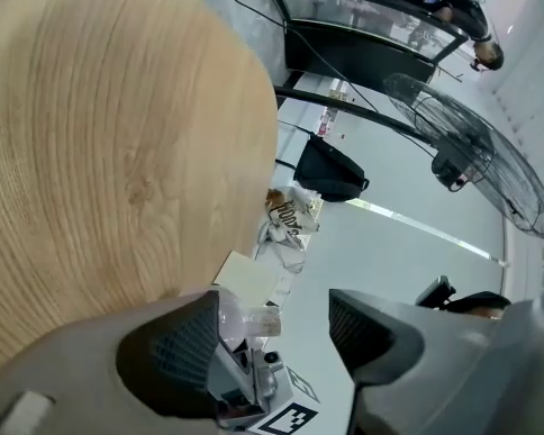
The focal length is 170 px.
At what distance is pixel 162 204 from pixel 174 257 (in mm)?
70

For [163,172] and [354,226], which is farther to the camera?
[354,226]

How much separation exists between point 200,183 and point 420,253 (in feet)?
4.674

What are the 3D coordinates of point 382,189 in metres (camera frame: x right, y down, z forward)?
(0.856, -0.212, 1.147)

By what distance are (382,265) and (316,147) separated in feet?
3.020

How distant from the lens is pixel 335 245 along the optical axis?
107.8cm

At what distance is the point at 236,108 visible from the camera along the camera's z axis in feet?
0.550

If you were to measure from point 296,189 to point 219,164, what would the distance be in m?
0.672

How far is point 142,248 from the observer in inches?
4.85

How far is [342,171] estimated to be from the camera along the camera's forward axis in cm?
104.6

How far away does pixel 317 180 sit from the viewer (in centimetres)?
100.5

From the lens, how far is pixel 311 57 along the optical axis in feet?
3.205

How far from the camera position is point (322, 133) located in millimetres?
1161

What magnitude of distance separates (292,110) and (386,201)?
996 millimetres

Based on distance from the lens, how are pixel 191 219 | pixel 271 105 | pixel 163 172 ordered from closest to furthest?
pixel 163 172 < pixel 191 219 < pixel 271 105

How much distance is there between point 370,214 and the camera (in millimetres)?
1109

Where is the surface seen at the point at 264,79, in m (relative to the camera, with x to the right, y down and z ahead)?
(-0.012, -0.186, 0.187)

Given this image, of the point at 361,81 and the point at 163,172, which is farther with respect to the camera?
the point at 361,81

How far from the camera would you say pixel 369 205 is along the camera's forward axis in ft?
3.705

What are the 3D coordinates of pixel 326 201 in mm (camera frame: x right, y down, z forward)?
(395, -113, 1182)

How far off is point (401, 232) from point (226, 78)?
1.355 m

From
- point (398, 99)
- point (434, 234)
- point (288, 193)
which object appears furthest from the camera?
point (434, 234)

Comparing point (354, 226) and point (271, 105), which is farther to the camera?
point (354, 226)
